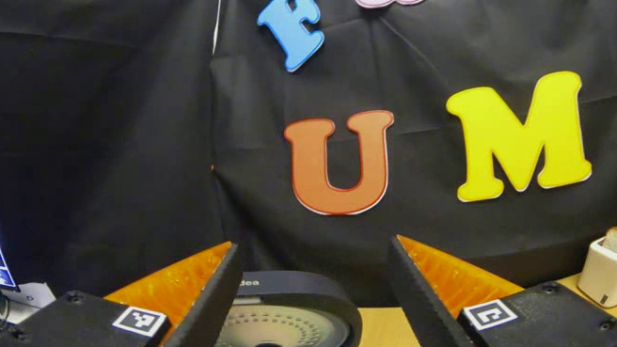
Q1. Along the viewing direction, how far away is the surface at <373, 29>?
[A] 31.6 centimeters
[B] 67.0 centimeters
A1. [B]

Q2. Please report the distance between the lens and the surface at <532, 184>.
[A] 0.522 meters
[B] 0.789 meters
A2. [A]

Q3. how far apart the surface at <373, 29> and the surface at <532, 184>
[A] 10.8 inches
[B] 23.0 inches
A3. [B]

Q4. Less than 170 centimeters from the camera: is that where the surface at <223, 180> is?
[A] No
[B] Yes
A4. [B]

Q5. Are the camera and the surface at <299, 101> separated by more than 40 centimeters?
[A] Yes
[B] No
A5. [A]

